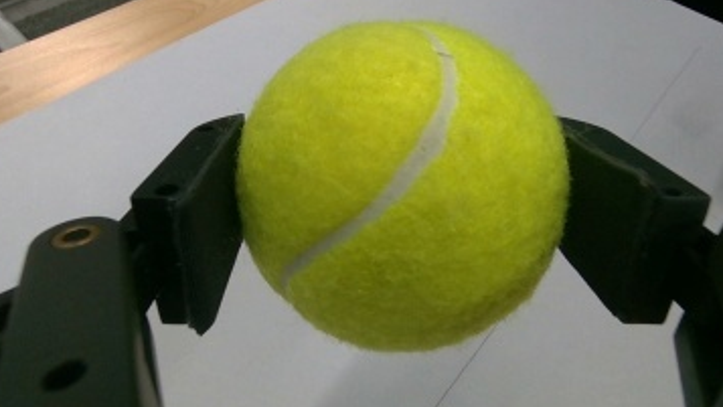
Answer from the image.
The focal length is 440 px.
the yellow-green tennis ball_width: 6.6 cm
